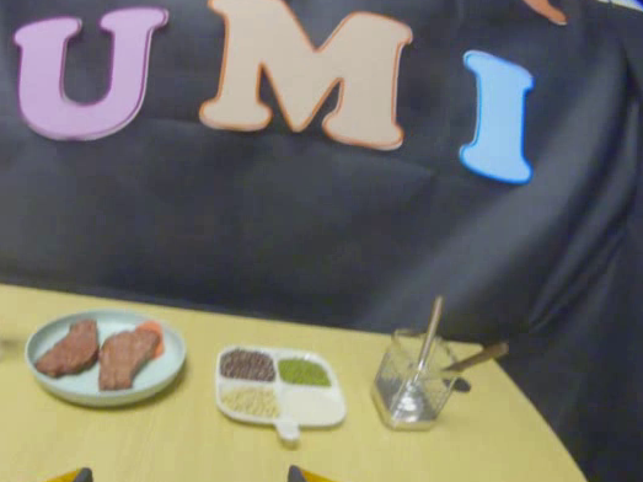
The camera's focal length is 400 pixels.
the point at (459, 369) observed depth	45 centimetres
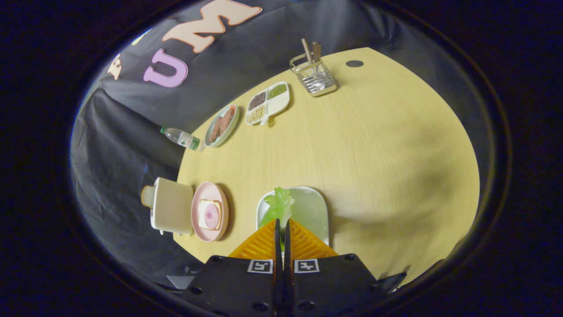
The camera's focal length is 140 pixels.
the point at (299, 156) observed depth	29 centimetres
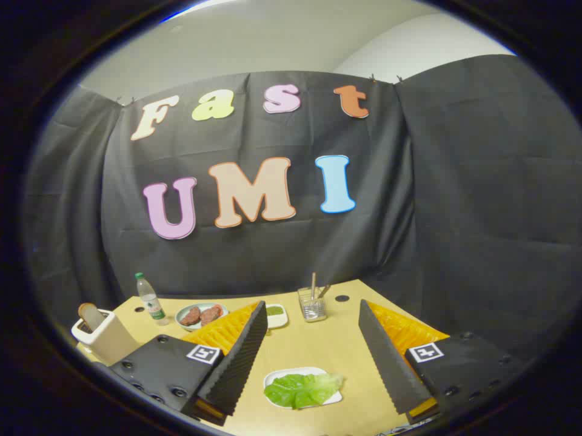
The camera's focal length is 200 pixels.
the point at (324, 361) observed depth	36 centimetres
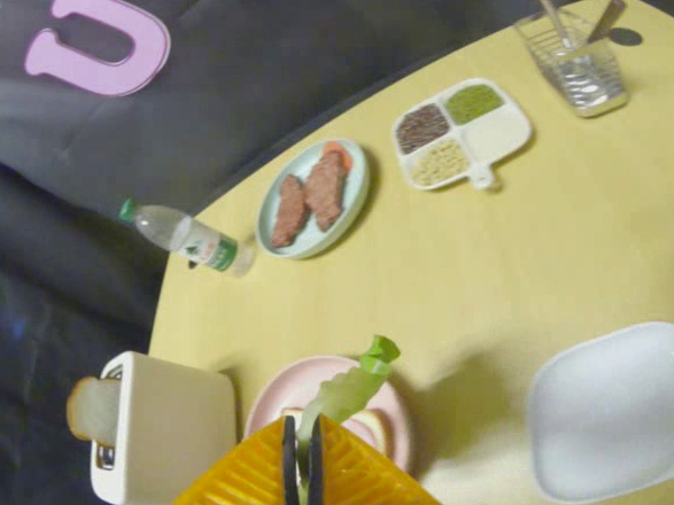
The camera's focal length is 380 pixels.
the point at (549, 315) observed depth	28 centimetres
